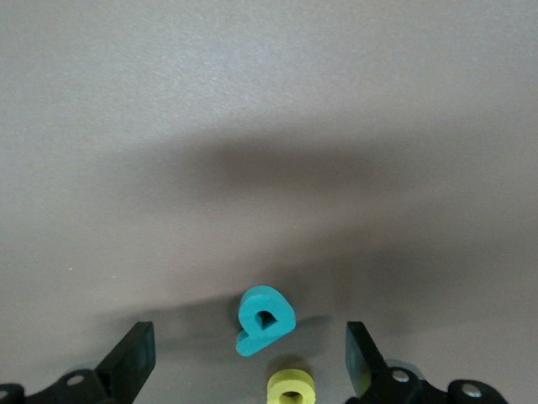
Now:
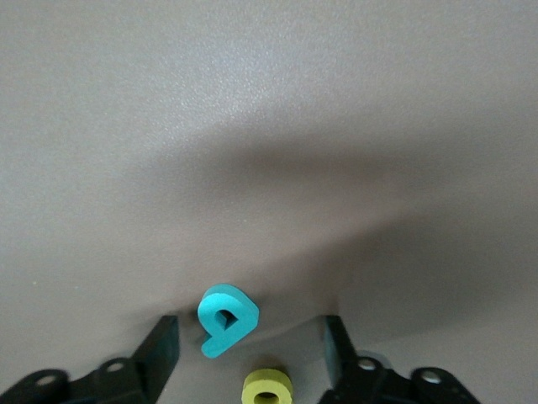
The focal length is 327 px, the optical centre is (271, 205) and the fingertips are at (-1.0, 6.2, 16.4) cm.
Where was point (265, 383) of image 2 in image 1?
[291, 382]
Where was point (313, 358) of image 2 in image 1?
[335, 360]
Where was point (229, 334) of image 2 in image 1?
[267, 334]
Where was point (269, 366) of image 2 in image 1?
[294, 366]
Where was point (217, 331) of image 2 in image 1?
[255, 330]
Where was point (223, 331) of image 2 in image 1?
[260, 331]
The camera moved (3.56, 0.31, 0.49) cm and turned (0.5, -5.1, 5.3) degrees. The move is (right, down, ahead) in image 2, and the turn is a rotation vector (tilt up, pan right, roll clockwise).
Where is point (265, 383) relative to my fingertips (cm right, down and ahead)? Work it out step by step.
Match in image 1: (291, 382)
Lens distortion: small
With the camera's turn undone = (291, 382) rotated by (-0.5, 5.1, -5.3) degrees = (337, 384)
Disparity in x = 337 - 265 = 72 px
Pixels from centre = 337 - 271 = 66 px
Depth = (focal length * move right - pixels from centre * move ahead) / disparity = (327 * 3.56 - 66 * 0.49) / 72 = (1164.12 - 32.34) / 72 = 1131.78 / 72 = 15.7 cm
Right of the camera = (x - centre x) * depth / focal length = (265 - 271) * 15.7 / 327 = -0.3 cm
Down from the camera = (y - centre y) * depth / focal length = (383 - 205) * 15.7 / 327 = 8.5 cm
From the fingertips = (right, down, depth) - fingertips = (-0.3, 8.5, 15.7) - (-1.0, 6.2, 16.4) = (0.7, 2.3, -0.7) cm
If I closed now, would that point be between the fingertips? no
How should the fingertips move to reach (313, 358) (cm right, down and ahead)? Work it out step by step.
Match in image 1: (335, 360)
Lens distortion: small
With the camera's turn undone = (335, 360) rotated by (-0.5, 5.1, -5.3) degrees = (381, 359)
Disparity in x = 381 - 313 = 68 px
Pixels from centre = 381 - 271 = 110 px
Depth = (focal length * move right - pixels from centre * move ahead) / disparity = (327 * 3.56 - 110 * 0.49) / 68 = (1164.12 - 53.9) / 68 = 1110.22 / 68 = 16.3 cm
Right of the camera = (x - centre x) * depth / focal length = (313 - 271) * 16.3 / 327 = 2.1 cm
Down from the camera = (y - centre y) * depth / focal length = (358 - 205) * 16.3 / 327 = 7.6 cm
From the fingertips = (right, down, depth) - fingertips = (2.1, 7.6, 16.3) - (-1.0, 6.2, 16.4) = (3.1, 1.4, -0.1) cm
If I closed now, would that point be between the fingertips? maybe
